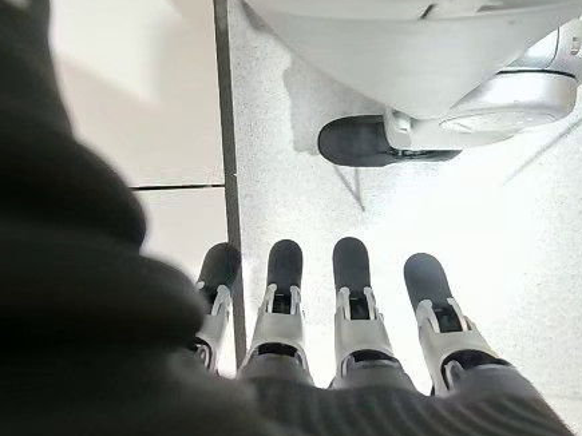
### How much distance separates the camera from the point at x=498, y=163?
around 0.528 m

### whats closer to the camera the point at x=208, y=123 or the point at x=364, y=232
the point at x=208, y=123

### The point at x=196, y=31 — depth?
around 0.472 m

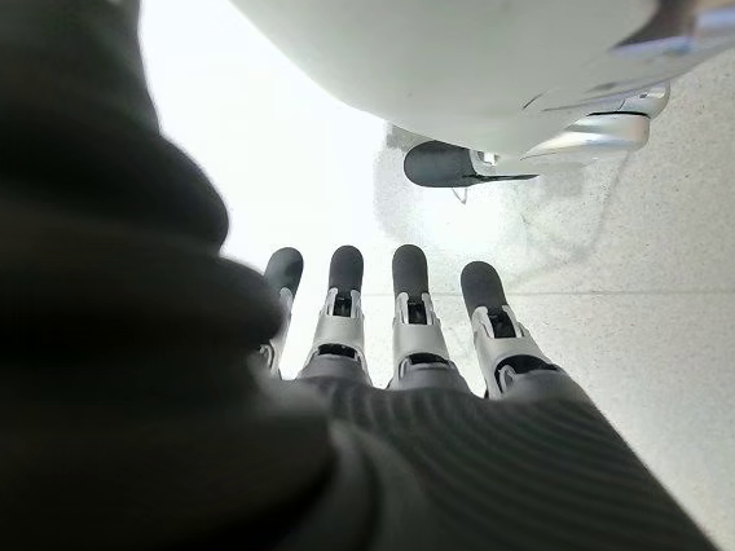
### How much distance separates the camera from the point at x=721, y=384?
around 0.530 m

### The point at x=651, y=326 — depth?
around 0.526 m

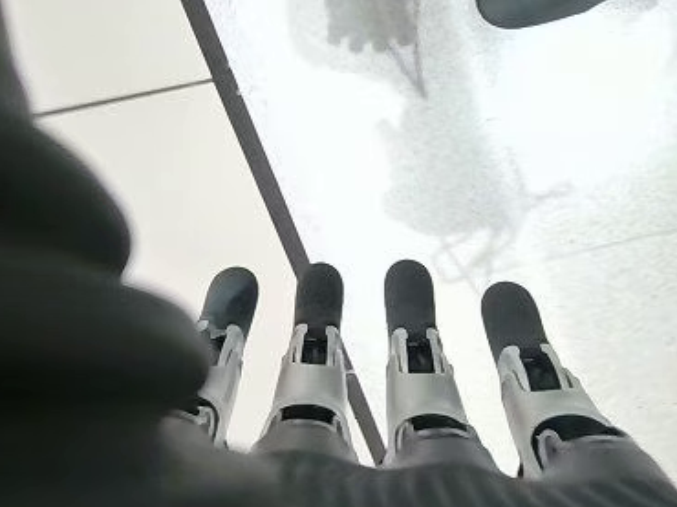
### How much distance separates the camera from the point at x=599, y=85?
around 0.535 m

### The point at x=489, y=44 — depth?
around 0.542 m

